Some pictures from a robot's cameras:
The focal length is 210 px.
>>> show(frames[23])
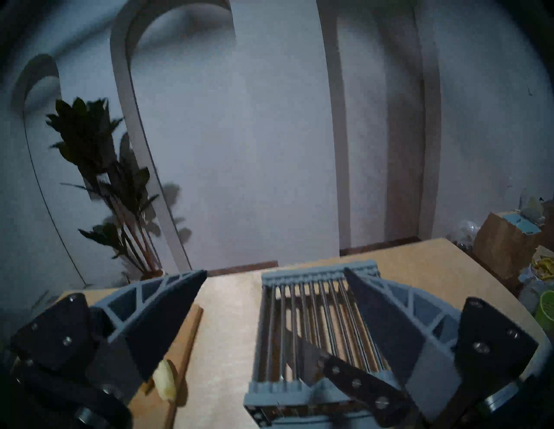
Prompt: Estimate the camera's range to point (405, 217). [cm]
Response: 176

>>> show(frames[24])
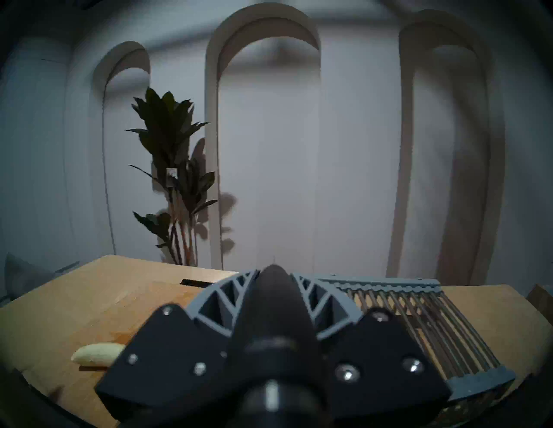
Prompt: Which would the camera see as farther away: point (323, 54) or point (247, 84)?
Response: point (247, 84)

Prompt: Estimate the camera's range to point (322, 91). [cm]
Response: 126

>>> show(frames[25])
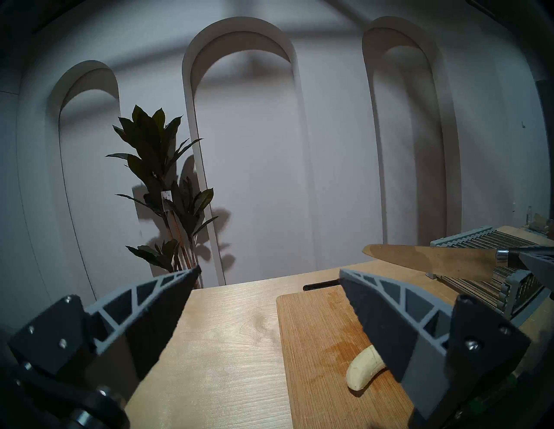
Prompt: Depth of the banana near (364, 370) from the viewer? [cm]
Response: 22

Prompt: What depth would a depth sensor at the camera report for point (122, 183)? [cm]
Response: 158

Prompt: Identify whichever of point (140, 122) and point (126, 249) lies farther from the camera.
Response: point (126, 249)

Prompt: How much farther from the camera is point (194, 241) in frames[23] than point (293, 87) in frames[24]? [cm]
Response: 32

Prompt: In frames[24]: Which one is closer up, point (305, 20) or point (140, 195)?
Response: point (305, 20)

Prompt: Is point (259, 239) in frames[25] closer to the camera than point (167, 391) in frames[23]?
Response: Nope

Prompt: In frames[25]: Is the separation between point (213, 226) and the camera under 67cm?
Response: Nope

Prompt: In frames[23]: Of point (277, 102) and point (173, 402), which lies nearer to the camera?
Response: point (173, 402)

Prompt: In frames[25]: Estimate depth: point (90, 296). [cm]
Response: 169

